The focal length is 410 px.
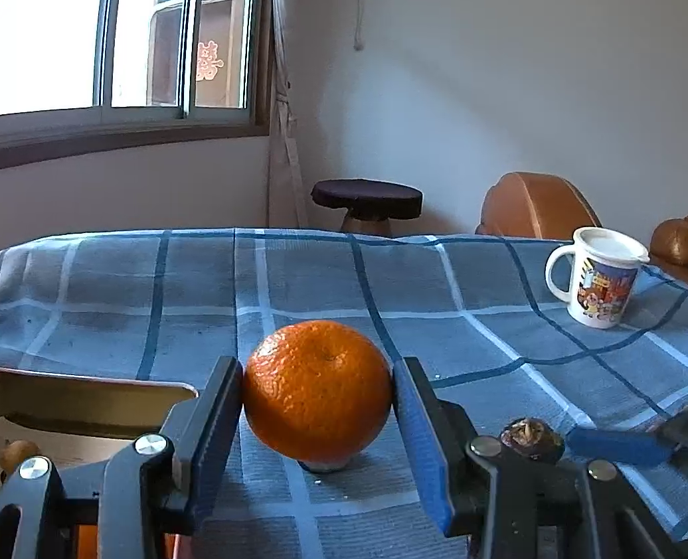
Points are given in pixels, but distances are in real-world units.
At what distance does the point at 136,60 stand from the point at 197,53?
372 millimetres

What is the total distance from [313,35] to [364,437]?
9.149 feet

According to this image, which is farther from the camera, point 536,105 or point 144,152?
point 536,105

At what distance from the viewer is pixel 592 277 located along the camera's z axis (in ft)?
1.31

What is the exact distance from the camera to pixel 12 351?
0.26 m

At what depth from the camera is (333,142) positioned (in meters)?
2.60

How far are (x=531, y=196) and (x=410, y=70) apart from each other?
1.41 meters

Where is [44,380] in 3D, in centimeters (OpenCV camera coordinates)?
(-17.6, 6.3, 19.0)

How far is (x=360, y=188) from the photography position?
7.420 feet

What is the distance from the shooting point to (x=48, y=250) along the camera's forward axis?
0.36 meters

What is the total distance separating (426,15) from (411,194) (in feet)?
3.91

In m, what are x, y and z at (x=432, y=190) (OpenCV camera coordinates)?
(0.573, -0.562, 2.539)

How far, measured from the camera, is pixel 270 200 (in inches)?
99.32

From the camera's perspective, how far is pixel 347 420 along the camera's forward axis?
10.6 cm

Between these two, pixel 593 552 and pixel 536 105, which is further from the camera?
pixel 536 105

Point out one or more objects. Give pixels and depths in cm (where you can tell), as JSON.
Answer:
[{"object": "blue checked tablecloth", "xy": [476, 327], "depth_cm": 40.0}, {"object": "orange", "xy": [315, 390], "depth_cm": 10.8}, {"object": "white printed mug", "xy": [600, 285], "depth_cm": 39.6}, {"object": "small yellowish fruit", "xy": [20, 455]}]

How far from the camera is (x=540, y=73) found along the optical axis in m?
2.07

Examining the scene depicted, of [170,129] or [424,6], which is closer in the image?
[170,129]
